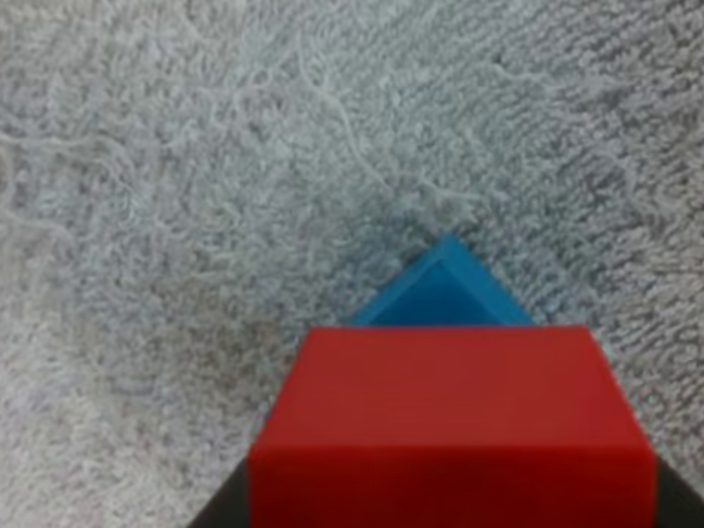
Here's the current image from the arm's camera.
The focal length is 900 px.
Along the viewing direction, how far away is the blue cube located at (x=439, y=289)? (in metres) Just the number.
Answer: 0.146
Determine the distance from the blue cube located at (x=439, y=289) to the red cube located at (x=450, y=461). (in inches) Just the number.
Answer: 2.4
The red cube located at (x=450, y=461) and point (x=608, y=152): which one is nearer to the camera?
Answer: red cube located at (x=450, y=461)
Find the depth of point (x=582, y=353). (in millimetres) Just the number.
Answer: 111
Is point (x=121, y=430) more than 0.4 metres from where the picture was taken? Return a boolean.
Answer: False
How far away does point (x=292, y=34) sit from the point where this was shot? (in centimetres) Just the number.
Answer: 17.9
